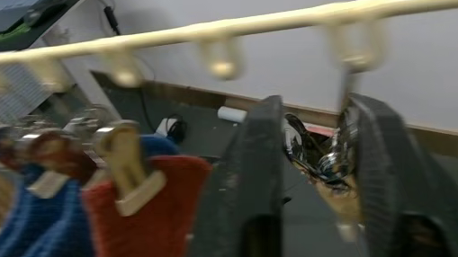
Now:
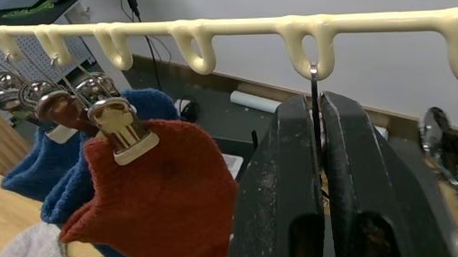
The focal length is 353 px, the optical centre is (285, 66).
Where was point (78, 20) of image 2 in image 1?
[57, 42]
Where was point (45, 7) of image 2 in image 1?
[20, 31]
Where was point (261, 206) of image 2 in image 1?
on the gripper
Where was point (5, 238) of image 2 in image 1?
out of view
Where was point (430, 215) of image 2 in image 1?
on the gripper
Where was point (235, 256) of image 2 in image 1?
on the gripper
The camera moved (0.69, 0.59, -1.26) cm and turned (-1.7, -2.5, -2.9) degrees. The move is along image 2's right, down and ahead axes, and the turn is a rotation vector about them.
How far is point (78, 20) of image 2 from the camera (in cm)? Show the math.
Match in image 1: (57, 42)
Lens distortion: small
Corrected for the turn = (57, 42) rotated by (1.7, 2.5, 2.9) degrees = (79, 21)
Disparity in x = 79 - 78 = 1 px, too small to triangulate
Depth by eye ≈ 94.4 cm
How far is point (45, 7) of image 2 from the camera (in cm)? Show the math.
Match in image 1: (20, 31)
Lens distortion: too large to triangulate
Depth by eye ≈ 88.2 cm
